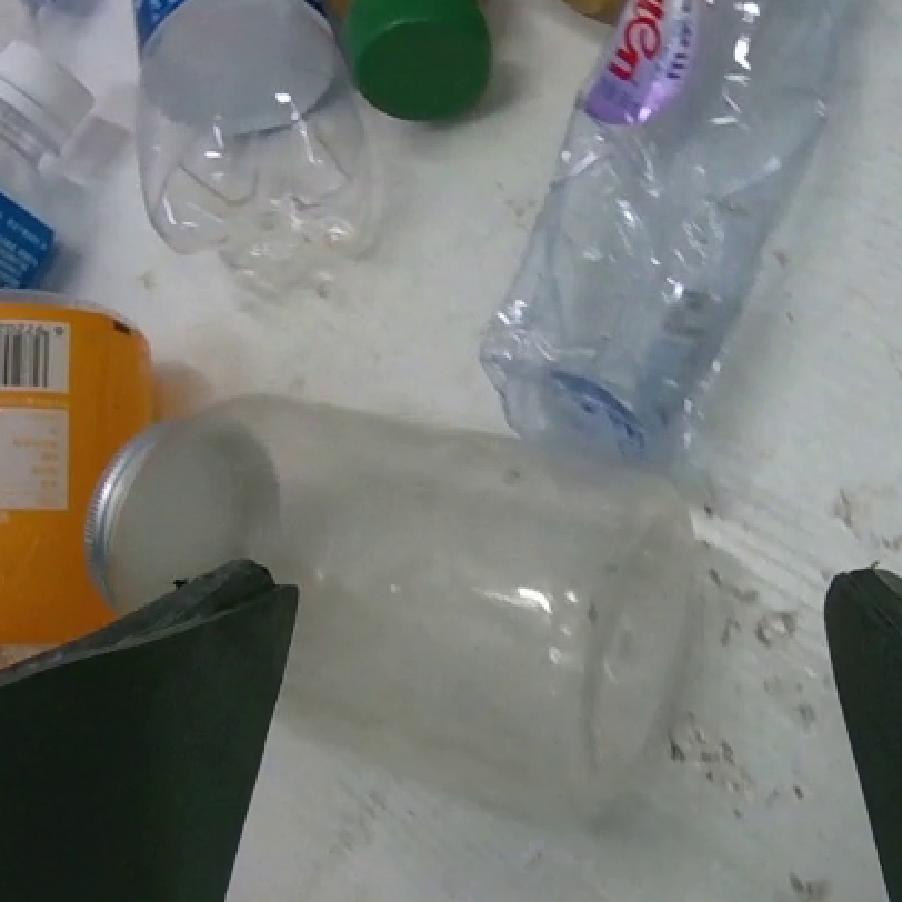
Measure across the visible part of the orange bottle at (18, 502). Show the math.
True size ≈ 9.1 cm
Endpoints: (9, 645), (32, 292)
Size in the image = √((32 - 9)² + (645 - 292)²) = 354 px
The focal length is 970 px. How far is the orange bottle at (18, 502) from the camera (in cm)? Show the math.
Depth = focal length × true size / size in the image = 970 × 9.1 / 354 = 24.9 cm
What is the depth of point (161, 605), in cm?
12.1
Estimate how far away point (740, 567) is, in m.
0.23
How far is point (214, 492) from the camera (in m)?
0.22
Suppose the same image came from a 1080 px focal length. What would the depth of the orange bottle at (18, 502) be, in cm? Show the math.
Depth = focal length × true size / size in the image = 1080 × 9.1 / 354 = 27.8 cm
